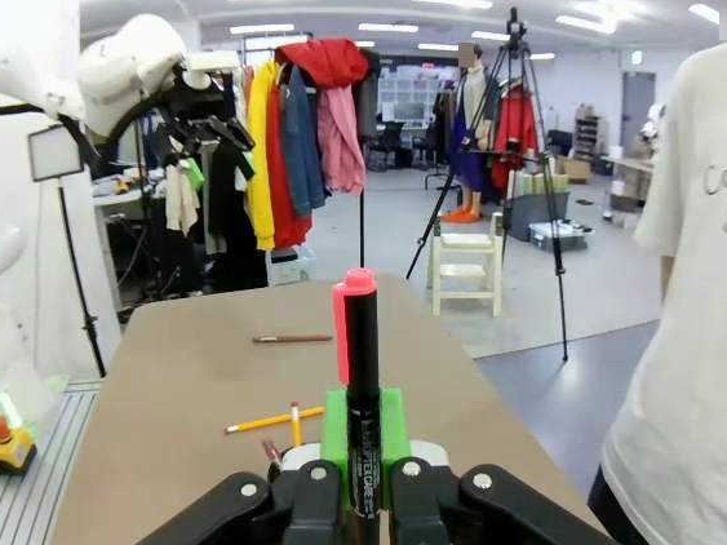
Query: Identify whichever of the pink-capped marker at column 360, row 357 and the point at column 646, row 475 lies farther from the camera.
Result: The point at column 646, row 475
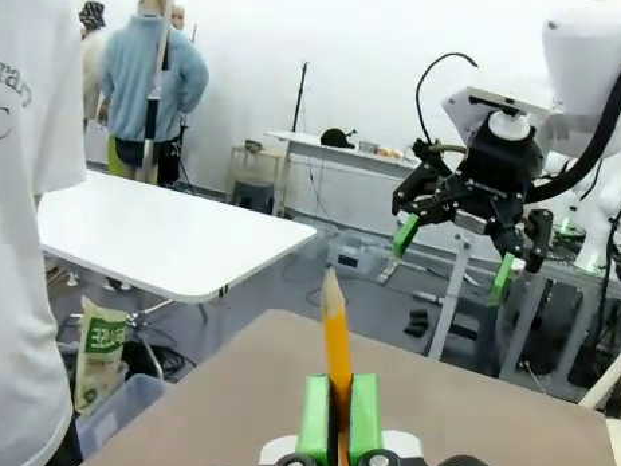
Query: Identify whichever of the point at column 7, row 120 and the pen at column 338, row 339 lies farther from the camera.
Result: The point at column 7, row 120
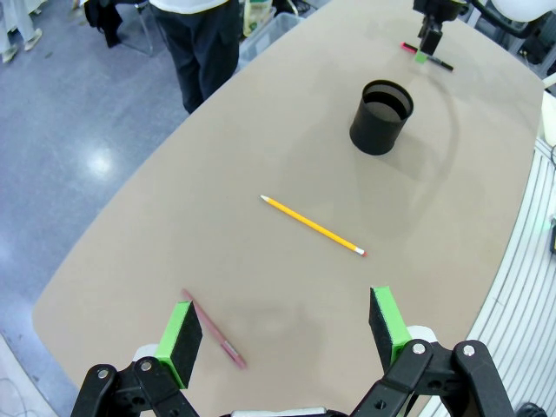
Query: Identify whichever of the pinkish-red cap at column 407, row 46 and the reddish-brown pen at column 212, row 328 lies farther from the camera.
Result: The pinkish-red cap
